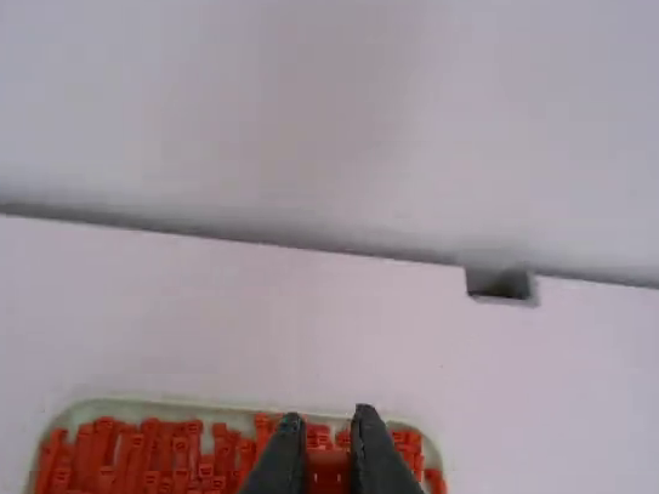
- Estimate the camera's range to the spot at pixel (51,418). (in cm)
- 29.7 cm, roughly.
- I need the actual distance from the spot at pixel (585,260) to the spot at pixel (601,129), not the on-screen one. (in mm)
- Somewhere around 176 mm.
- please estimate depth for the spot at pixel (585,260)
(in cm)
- The depth is 43.1 cm.
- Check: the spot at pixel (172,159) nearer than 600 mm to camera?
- Yes
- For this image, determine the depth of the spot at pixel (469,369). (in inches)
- 14.6 in from the camera.
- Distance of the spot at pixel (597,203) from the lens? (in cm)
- Estimated at 35.7 cm.
